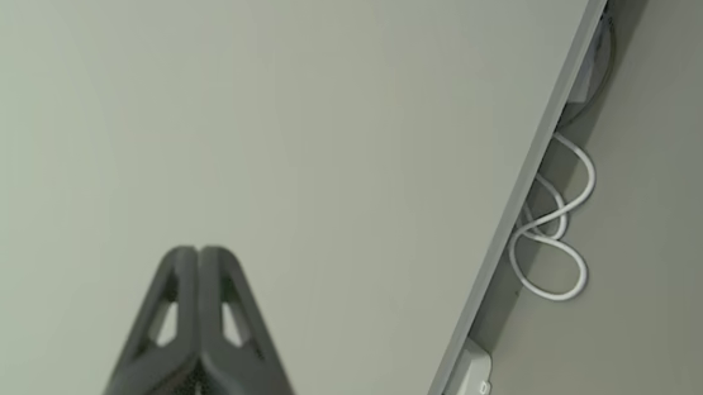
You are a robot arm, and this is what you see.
The spot at pixel <682, 344> has a depth from the camera of 67.8 cm.
From the lens, the spot at pixel <589, 205> is about 83.9 cm away.
Of the spot at pixel <556, 365> and the spot at pixel <641, 307>, the one nearer the lens is the spot at pixel <641, 307>.
The range from the camera to the spot at pixel <338, 327> is 88.8 cm.
The straight-line distance between the spot at pixel <556, 365> and the spot at pixel <338, 327> is 27.7 cm.
The distance from the camera to the spot at pixel <488, 238> is 87.5 cm.
The estimated distance from the spot at pixel <641, 307> to the spot at pixel <589, 205> is 15.0 cm.
From the viewpoint of this photo, the spot at pixel <536, 227> is 92.7 cm away.
